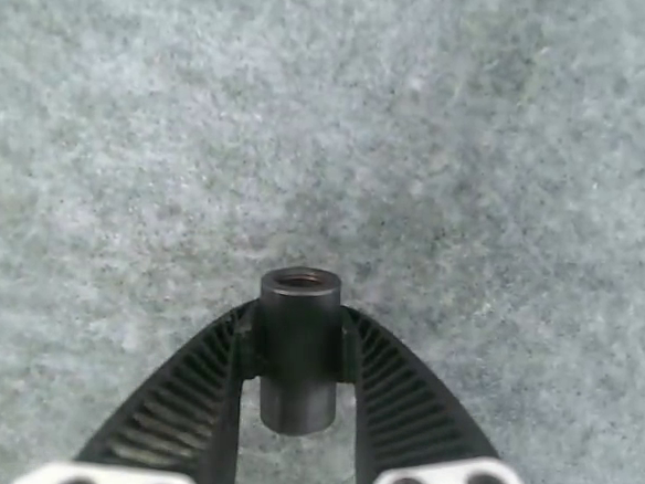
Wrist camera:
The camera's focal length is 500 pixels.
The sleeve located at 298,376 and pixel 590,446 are 9.8cm apart.
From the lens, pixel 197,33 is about 12.7cm away.
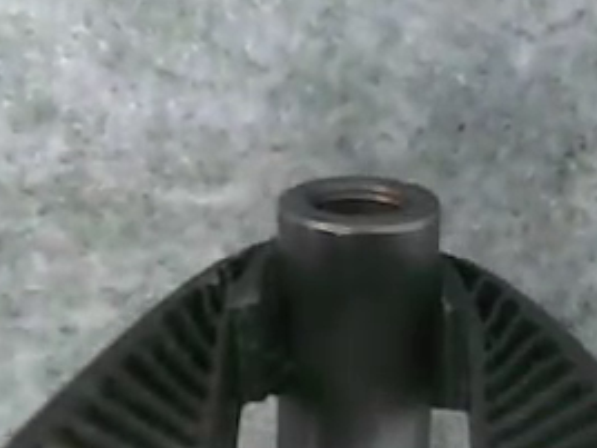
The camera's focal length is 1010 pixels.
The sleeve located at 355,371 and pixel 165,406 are 2.5cm apart.
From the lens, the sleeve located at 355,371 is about 11.7cm away.
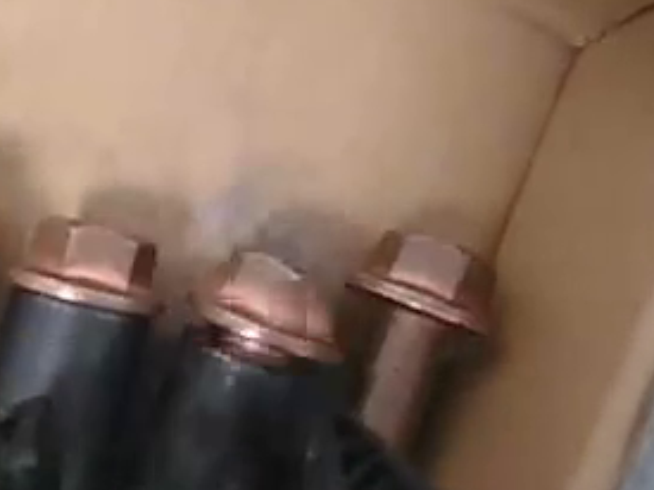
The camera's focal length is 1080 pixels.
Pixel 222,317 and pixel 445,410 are 4.0cm apart.
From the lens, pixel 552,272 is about 14.9cm away.
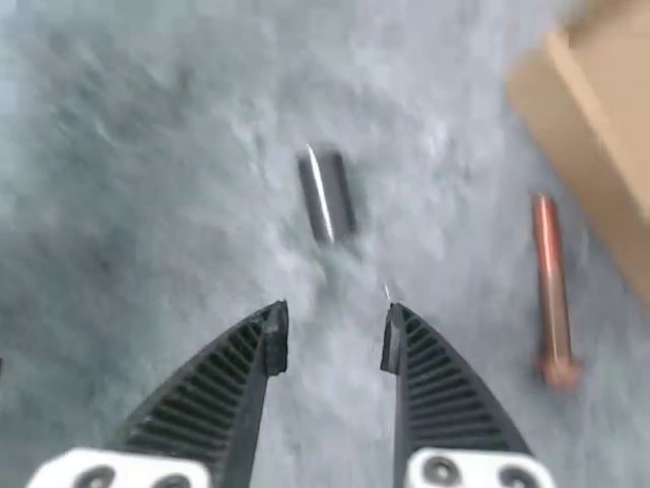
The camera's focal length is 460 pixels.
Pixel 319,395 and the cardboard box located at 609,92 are 18.4cm apart.
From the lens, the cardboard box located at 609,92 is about 20.1cm away.
